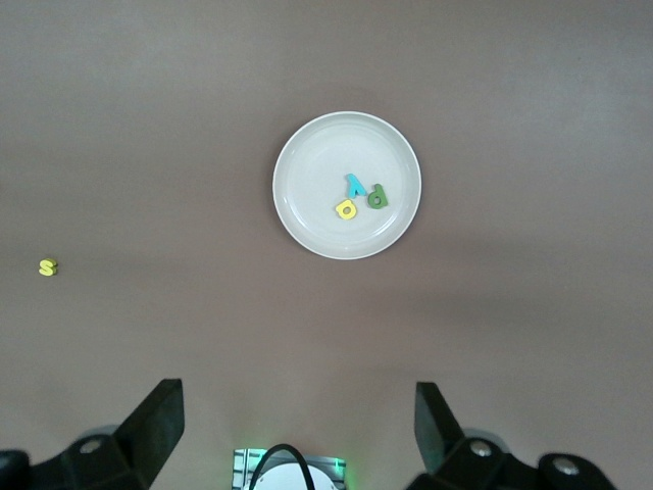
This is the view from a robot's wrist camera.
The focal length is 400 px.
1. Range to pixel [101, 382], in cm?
64.3
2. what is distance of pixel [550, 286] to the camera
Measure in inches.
23.1
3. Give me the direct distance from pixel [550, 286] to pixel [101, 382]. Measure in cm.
72.6
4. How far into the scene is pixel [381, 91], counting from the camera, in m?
0.515
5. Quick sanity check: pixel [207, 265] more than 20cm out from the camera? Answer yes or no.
yes
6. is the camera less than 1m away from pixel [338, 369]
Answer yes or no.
yes
